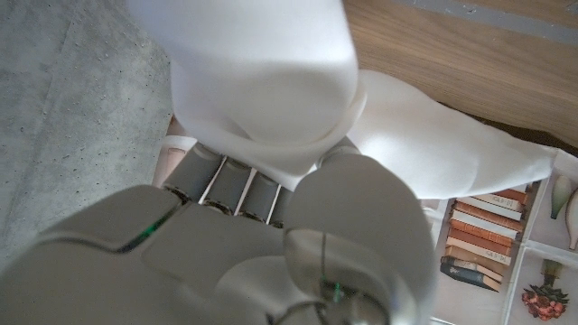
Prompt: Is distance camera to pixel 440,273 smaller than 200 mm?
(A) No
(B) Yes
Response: (A) No

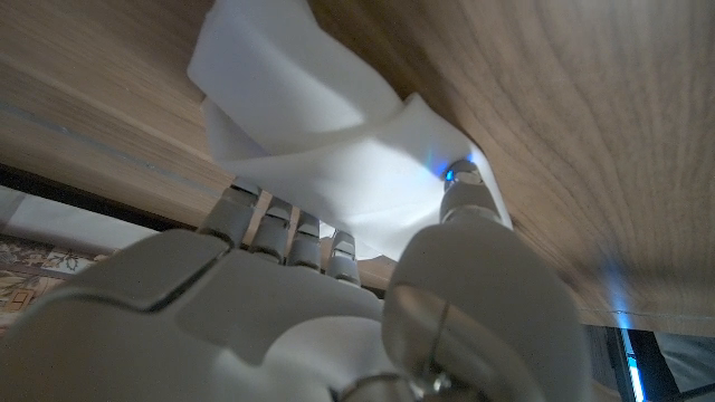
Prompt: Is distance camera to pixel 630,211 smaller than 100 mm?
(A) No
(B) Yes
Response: (A) No

